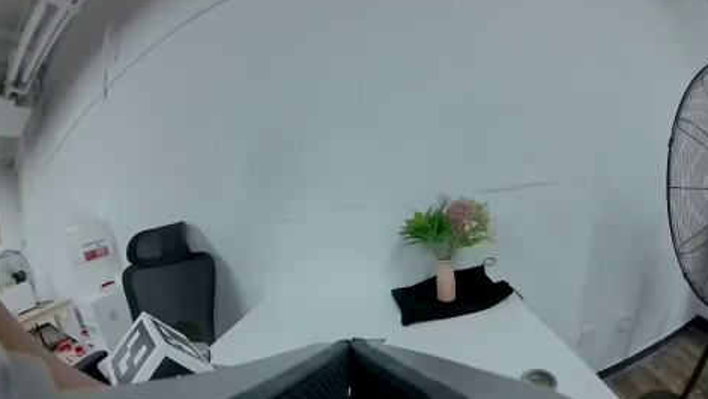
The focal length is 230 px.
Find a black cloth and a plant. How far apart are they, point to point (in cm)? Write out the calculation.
Black cloth: at (477, 292), depth ≈ 62.6 cm
Plant: at (460, 223), depth ≈ 57.3 cm
Offset across the image ≈ 22.7 cm
Depth offset = 62.6 - 57.3 = 5.3 cm
Straight-line distance = √(offset across the image² + depth offset²) = √(22.7² + 5.3²) = 23.3 cm
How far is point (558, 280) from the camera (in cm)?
68.7
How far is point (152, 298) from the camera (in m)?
0.82
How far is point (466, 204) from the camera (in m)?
0.57
